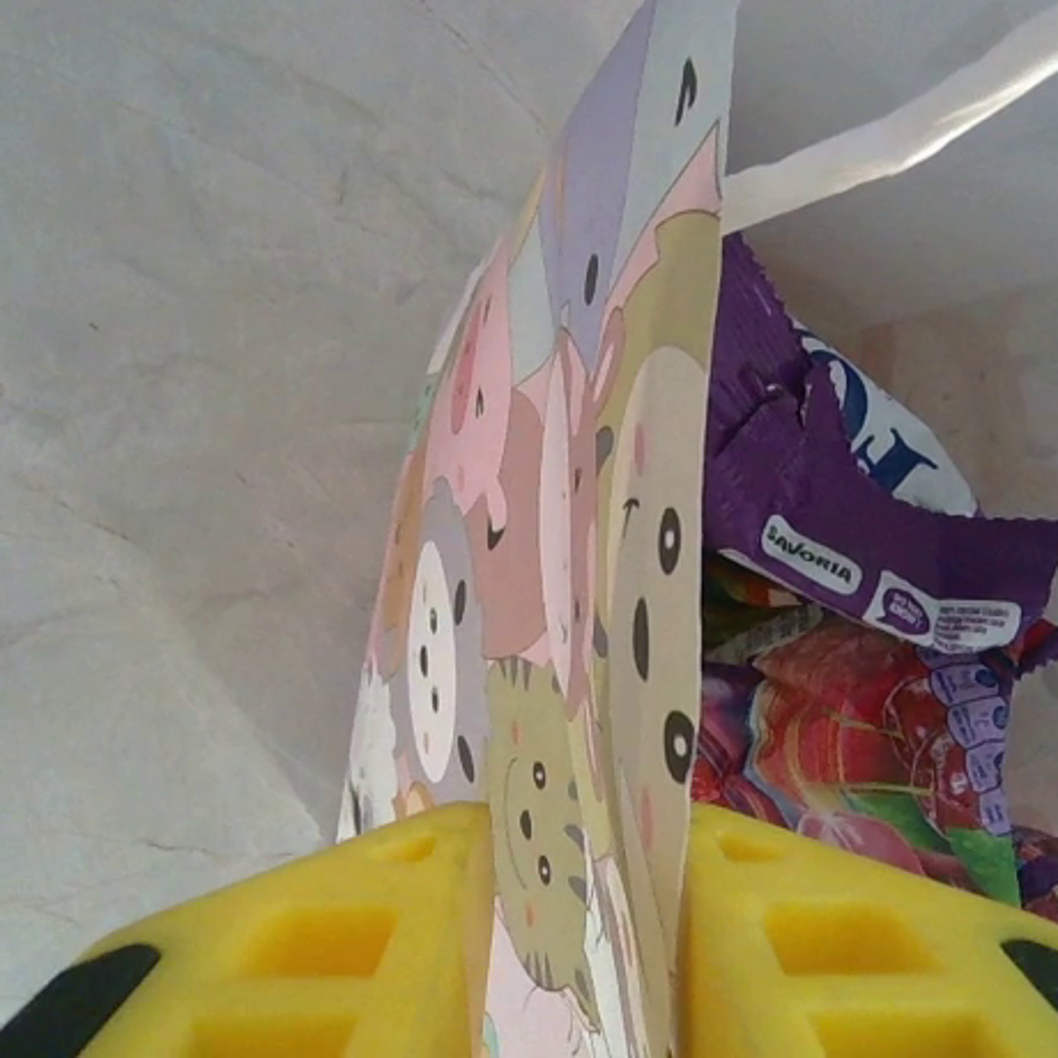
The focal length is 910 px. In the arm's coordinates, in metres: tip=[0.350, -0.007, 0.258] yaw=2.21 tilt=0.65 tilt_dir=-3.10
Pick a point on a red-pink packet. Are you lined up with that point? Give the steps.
Red-pink packet: at (859, 748)
Going straight down, the gripper lands at: (576, 850)
Error right in the image ≈ 0.083 m
Error up in the image ≈ -0.006 m (measured parallel to the ground, though from here the point appears above the landing spot)
Image right, in the arm's axes = (cos(yaw), sin(yaw)) = (cos(2.21), sin(2.21)) = (-0.597, 0.803)
Image up, in the arm's axes = (-sin(yaw), cos(yaw)) = (-0.803, -0.597)
Move = error right × image right + error up × image up = 0.083 × (-0.597, 0.803) + (-0.006) × (-0.803, -0.597) = (-0.045, 0.070) m
New position = tip + move = (0.350, -0.007) + (-0.045, 0.070) = (0.305, 0.063) m
Length of the move = √((-0.045)² + 0.070²) = 0.083 m
Lined up (within 0.02 m)? 0.083 ≥ 0.02, so no
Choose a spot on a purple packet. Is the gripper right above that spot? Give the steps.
Purple packet: at (859, 530)
Going straight down, the gripper lands at: (576, 850)
Error right in the image ≈ 0.086 m
Error up in the image ≈ 0.037 m
Image right, in the arm's axes = (cos(yaw), sin(yaw)) = (cos(2.21), sin(2.21)) = (-0.597, 0.803)
Image up, in the arm's axes = (-sin(yaw), cos(yaw)) = (-0.803, -0.597)
Move = error right × image right + error up × image up = 0.086 × (-0.597, 0.803) + 0.037 × (-0.803, -0.597) = (-0.081, 0.047) m
New position = tip + move = (0.350, -0.007) + (-0.081, 0.047) = (0.269, 0.040) m
Length of the move = √((-0.081)² + 0.047²) = 0.094 m
Lined up (within 0.02 m)? 0.094 ≥ 0.02, so no
